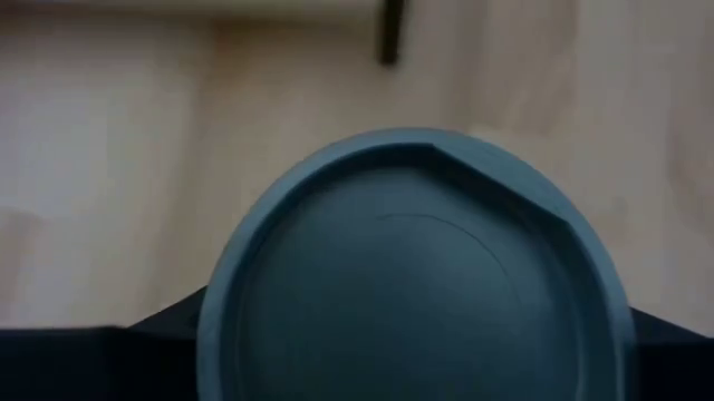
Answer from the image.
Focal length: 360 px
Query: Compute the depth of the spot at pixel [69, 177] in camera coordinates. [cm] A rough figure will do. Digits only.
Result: 18
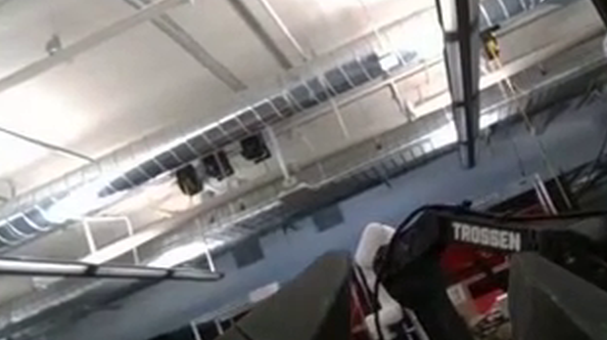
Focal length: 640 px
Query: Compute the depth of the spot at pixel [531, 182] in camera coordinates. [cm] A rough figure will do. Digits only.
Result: 509
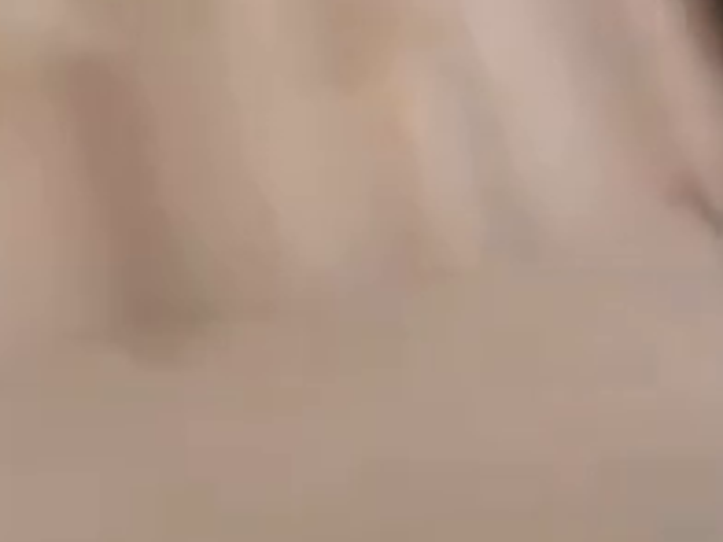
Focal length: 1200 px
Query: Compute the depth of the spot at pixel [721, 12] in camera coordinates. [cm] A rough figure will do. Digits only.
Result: 51
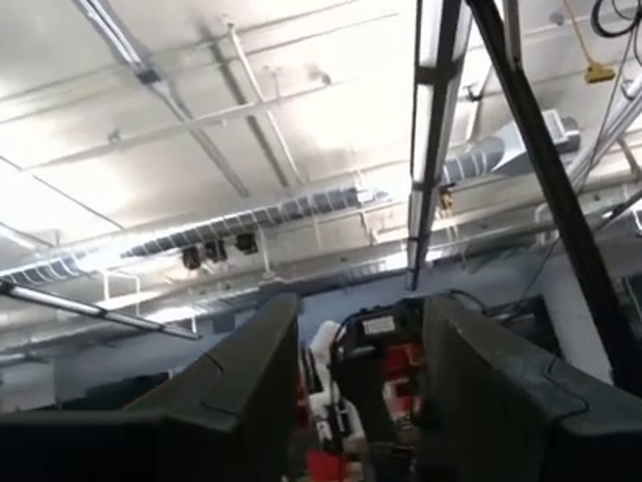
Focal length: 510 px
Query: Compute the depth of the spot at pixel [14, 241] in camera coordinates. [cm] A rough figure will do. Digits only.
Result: 398
